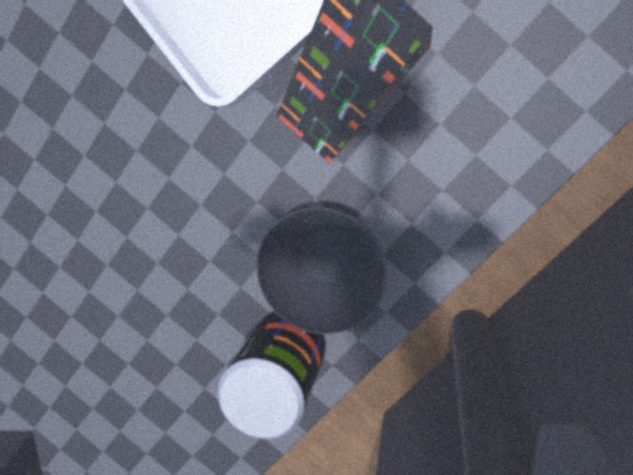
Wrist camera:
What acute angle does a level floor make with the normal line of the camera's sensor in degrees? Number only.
71
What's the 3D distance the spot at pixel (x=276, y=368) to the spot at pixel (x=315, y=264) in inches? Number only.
5
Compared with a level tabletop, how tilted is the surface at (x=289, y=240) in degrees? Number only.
47
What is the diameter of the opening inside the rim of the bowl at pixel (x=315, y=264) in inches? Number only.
4
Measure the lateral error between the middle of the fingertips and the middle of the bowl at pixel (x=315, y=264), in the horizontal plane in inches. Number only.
4
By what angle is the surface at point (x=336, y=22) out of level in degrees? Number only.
51
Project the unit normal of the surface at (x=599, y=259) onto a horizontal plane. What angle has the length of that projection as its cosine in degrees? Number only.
0
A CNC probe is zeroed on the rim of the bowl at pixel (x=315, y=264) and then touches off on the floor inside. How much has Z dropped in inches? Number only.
2
